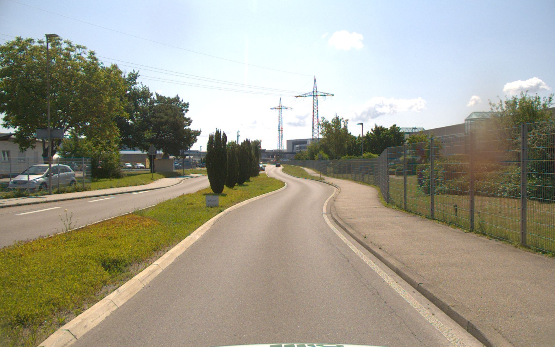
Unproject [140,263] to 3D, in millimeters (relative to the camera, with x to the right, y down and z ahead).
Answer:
(-2157, 1349, 7088)

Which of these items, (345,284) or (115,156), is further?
(115,156)

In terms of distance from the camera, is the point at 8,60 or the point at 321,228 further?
the point at 8,60

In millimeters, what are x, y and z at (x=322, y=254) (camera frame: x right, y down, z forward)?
(724, 1431, 8339)

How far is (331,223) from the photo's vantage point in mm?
13081

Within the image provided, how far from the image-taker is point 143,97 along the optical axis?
58983 mm

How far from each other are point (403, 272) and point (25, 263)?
5.47m

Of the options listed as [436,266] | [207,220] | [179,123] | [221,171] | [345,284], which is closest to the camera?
[345,284]

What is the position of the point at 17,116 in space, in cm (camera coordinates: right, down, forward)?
(-2238, -435, 3949)

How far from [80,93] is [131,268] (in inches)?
1311

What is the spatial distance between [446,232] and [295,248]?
11.2 ft

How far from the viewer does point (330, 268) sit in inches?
280

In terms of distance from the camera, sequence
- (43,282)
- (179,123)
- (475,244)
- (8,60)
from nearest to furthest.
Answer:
(43,282), (475,244), (8,60), (179,123)

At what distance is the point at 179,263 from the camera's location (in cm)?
759

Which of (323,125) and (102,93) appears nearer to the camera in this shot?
(102,93)

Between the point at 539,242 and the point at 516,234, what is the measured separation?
0.82 metres

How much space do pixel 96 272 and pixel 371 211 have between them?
10.2 m

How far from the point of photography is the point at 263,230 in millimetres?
11611

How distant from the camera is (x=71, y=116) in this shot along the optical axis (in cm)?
3713

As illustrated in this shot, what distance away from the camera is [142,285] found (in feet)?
19.8

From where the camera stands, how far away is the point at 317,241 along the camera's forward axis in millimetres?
9797

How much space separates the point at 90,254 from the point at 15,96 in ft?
110

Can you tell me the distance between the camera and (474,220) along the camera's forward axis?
34.1 feet
